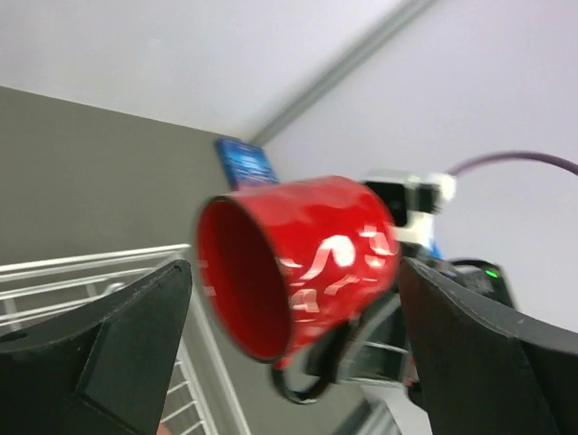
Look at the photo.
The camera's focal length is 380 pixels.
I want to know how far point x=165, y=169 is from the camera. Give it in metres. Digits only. 0.724
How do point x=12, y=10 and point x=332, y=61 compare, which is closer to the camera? point x=12, y=10
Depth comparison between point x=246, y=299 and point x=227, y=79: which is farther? point x=227, y=79
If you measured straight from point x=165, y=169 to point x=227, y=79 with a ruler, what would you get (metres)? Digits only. 0.227
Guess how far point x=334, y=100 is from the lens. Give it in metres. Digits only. 0.921
